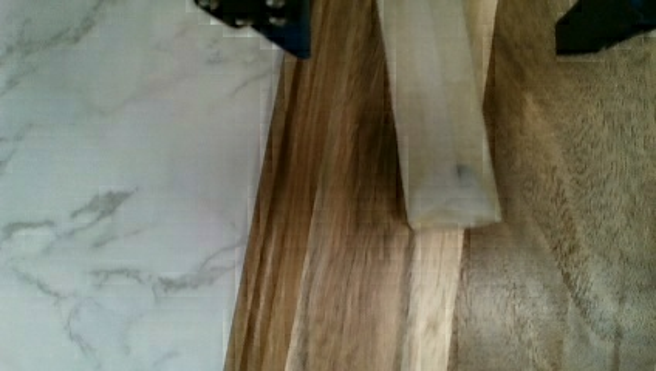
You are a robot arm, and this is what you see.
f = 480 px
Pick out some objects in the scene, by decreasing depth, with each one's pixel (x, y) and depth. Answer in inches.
wooden cutting board: [336, 275], 8.0 in
wooden cutting board: [567, 280], 7.3 in

